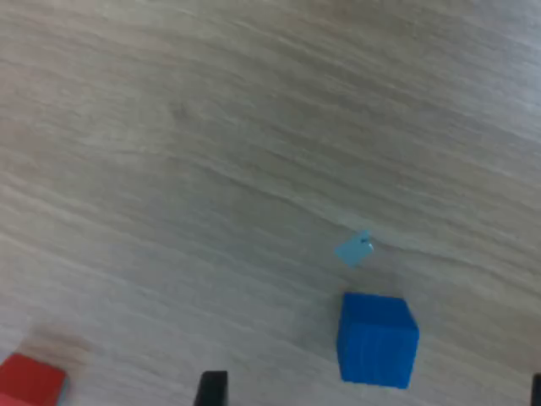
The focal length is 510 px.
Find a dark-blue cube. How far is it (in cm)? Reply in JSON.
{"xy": [378, 333], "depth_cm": 19.1}
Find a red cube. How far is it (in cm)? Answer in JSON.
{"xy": [30, 382], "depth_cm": 22.0}
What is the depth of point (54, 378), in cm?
22.7
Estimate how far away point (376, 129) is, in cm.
19.5
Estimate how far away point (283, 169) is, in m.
0.20
